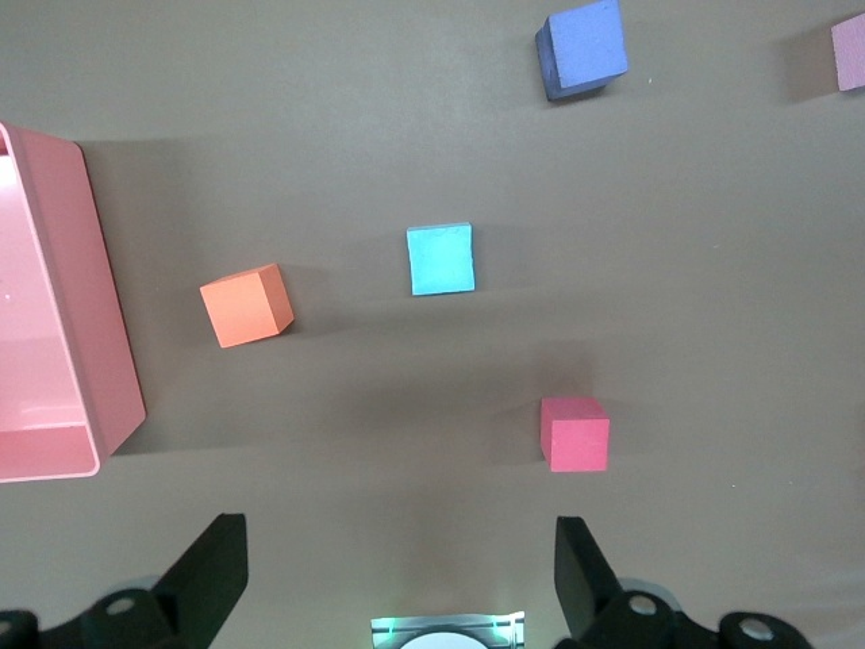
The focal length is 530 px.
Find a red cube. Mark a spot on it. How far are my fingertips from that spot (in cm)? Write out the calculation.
Where the fingertips would meet: pixel (403, 528), depth ≈ 16.4 cm
Red cube: pixel (576, 436), depth ≈ 53.2 cm
Ahead = object depth − fingertip depth = 53.2 − 16.4 = 36.8 cm
Right of the fingertips ≈ 15.2 cm
Down from the fingertips ≈ 4.5 cm
Total distance = √(ahead² + right² + down²) = √(36.8² + 15.2² + 4.5²) = 40.1 cm
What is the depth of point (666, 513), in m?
0.62
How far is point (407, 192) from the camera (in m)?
0.53
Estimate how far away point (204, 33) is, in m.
0.49
